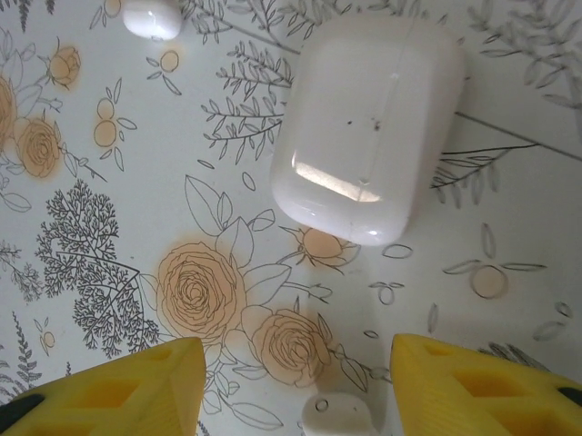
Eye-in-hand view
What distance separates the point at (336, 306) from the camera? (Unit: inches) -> 4.5 inches.
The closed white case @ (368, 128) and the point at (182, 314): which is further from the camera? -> The point at (182, 314).
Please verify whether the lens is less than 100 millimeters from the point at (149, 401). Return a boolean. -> True
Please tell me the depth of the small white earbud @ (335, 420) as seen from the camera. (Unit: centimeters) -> 10.3 centimeters.
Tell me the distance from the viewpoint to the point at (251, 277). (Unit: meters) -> 0.126 meters.
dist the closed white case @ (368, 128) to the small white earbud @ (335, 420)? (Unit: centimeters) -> 8.3 centimeters.
